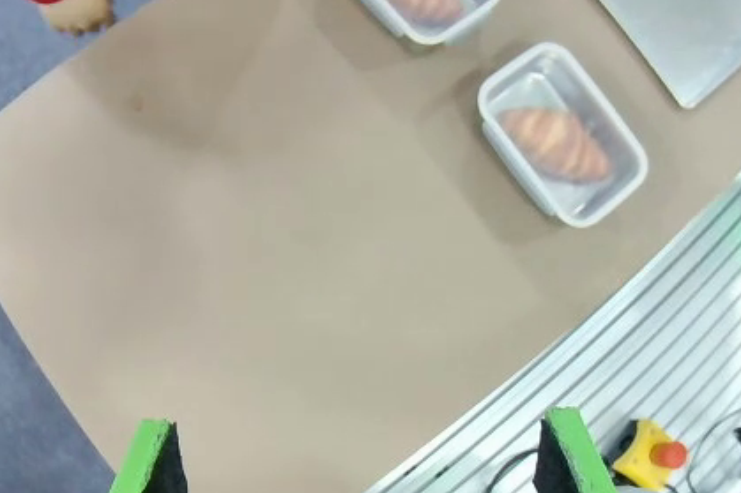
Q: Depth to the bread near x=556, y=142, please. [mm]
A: ~670 mm
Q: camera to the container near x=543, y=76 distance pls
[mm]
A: ~716 mm
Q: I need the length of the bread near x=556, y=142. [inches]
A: ~4.4 in
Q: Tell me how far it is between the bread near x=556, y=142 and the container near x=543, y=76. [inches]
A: ~3.9 in
